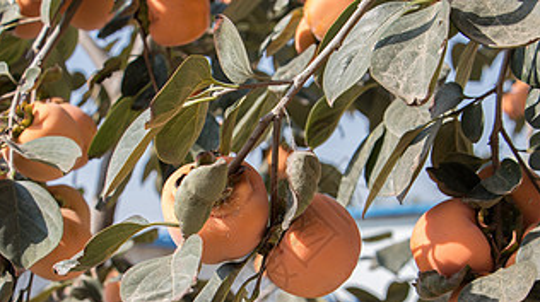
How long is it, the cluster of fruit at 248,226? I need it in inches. Around 6.1in, longest side.
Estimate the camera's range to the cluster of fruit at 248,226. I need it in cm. Somewhere near 80.0cm.
